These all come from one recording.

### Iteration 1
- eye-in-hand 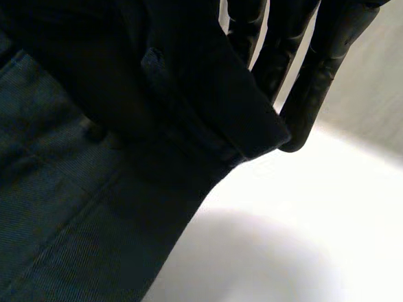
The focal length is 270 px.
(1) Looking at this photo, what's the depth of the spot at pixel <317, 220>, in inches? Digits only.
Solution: 9.8
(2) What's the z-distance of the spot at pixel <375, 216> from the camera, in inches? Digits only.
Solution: 10.9
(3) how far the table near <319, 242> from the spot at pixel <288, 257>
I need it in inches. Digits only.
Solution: 1.5
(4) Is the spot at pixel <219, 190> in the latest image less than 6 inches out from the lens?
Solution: no
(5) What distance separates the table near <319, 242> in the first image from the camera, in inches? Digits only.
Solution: 8.7

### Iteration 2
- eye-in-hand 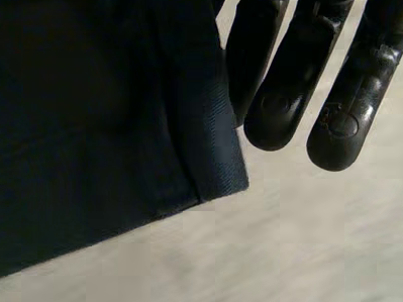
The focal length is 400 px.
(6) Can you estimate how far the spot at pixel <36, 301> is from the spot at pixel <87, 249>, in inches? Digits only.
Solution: 3.4
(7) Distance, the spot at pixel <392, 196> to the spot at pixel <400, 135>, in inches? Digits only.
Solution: 4.7
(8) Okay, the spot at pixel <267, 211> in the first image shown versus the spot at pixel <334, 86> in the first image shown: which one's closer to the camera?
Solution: spot at pixel <267, 211> in the first image shown
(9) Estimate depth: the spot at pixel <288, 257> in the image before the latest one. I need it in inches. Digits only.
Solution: 8.0
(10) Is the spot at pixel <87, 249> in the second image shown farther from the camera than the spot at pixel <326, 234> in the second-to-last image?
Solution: yes
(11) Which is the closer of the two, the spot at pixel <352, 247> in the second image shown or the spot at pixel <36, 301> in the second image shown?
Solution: spot at pixel <36, 301> in the second image shown
